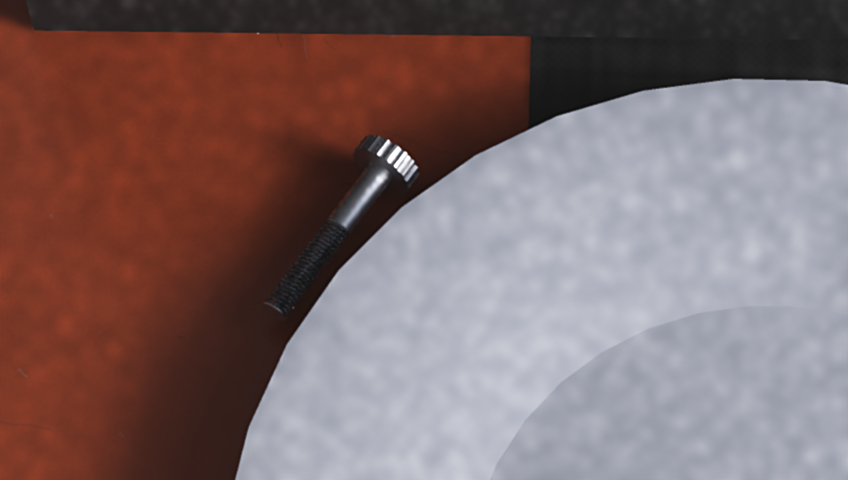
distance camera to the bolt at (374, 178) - 58.6 cm
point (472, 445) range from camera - 56.3 cm
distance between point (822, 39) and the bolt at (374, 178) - 10.6 cm
